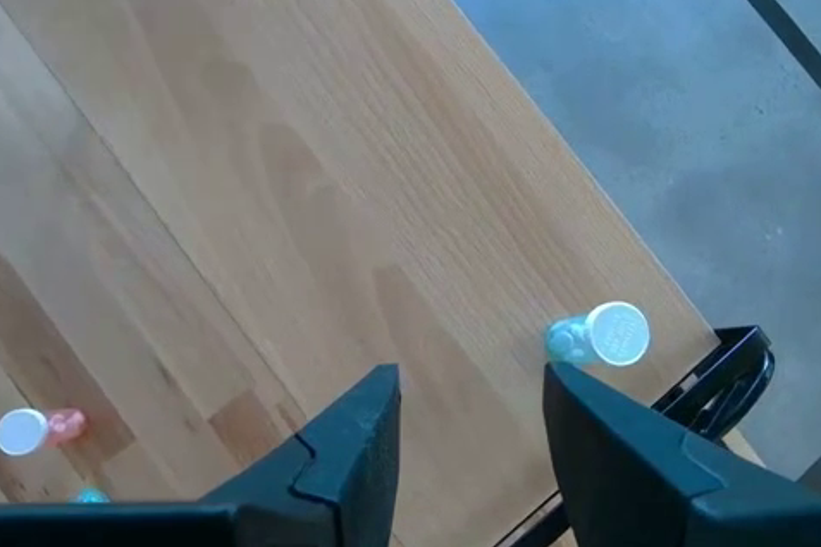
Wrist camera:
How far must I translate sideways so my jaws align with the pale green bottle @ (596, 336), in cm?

Right: 5.7 centimeters

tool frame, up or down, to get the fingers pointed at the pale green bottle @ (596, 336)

Down

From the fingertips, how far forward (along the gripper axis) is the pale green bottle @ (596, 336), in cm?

11.0 centimeters

